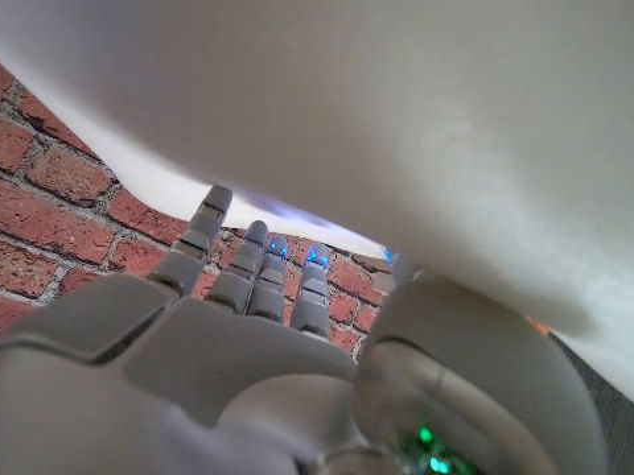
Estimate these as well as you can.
Of the point at (x=87, y=227) and the point at (x=346, y=346), the one with the larger depth is the point at (x=346, y=346).
From the viewpoint of this photo, the point at (x=367, y=308) is 749 millimeters away.
From the viewpoint of this photo, the point at (x=355, y=300) is 725 millimeters away.
The point at (x=105, y=255) has a depth from the camera of 424 millimeters.
The distance between the camera and the point at (x=89, y=168) comes out to 404 millimeters.
In camera coordinates, the point at (x=46, y=290) has a depth of 389 millimeters.
The segment joining the point at (x=89, y=168) and the point at (x=46, y=290) has a length of 176 millimeters.
